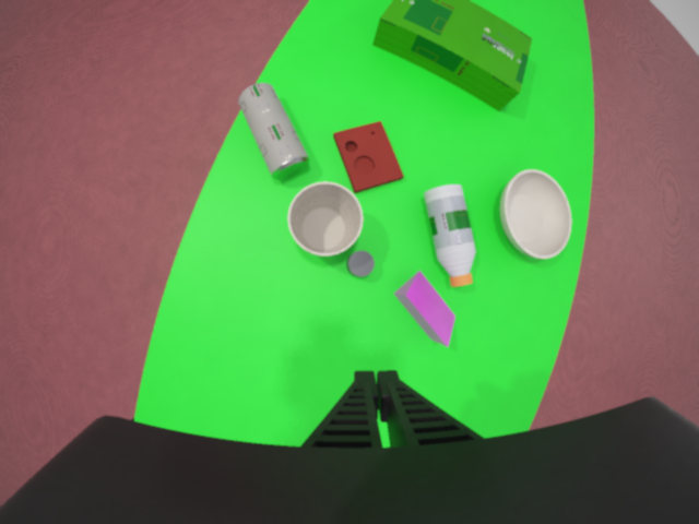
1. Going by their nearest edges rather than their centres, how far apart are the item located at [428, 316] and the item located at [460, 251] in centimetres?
2.3
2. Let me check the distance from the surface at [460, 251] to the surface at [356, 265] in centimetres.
13.1
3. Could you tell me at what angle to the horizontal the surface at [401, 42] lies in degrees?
90
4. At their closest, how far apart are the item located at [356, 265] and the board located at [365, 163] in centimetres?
8.0
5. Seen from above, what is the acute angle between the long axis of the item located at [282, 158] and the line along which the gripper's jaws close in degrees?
63
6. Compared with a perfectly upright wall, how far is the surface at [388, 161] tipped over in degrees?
90
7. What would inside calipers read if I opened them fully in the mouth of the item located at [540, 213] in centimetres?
12.6
